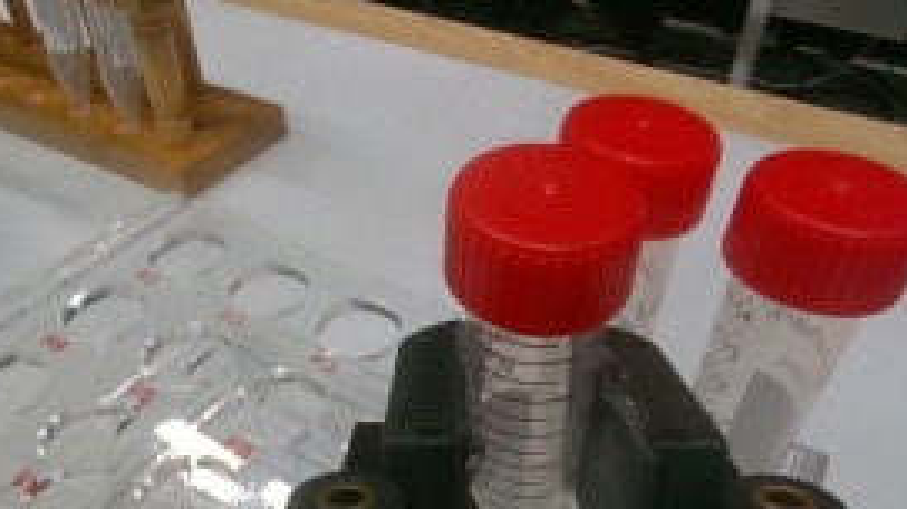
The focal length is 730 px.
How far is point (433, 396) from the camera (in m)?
0.08
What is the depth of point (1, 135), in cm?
34.4
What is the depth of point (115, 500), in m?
0.12
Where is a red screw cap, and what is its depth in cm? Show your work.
Pixel: (640, 132)
Opposite edges: (605, 98), (705, 210)
Apparent span = √((705 - 605)² + (210 - 98)²) = 150 px
Physical span ≈ 1.7 cm
Distance = focal length × physical span / apparent span = 730 × 1.7 / 150 = 8.3 cm
